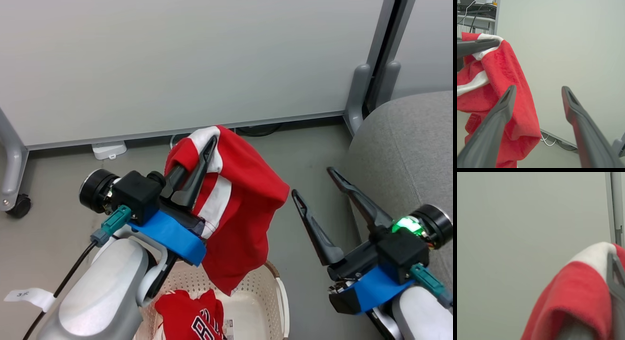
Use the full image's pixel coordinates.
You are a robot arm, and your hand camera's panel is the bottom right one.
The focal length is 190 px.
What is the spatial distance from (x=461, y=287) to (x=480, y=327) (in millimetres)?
140

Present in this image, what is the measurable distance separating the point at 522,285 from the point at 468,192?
0.306 m

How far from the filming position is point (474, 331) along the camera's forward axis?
0.665 meters

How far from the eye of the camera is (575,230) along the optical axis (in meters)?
0.695

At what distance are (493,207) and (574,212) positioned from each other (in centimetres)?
25.4

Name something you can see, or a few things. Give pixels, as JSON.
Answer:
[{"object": "striped garment", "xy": [577, 296]}]

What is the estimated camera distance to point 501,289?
0.662 m

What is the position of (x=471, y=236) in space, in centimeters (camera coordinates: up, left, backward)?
(5.2, 17.9, -60.3)

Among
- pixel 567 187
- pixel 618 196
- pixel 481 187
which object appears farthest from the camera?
pixel 618 196

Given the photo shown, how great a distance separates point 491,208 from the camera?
1.970 feet

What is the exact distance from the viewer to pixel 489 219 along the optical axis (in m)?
0.606

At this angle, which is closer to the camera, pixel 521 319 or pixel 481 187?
pixel 481 187

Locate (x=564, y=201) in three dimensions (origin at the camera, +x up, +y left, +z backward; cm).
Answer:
(18.3, -7.5, -65.7)

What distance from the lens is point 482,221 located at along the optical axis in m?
0.602

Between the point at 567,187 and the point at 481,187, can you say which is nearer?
the point at 481,187

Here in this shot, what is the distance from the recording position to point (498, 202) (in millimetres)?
601

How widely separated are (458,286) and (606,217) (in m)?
0.526

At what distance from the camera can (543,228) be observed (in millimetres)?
656
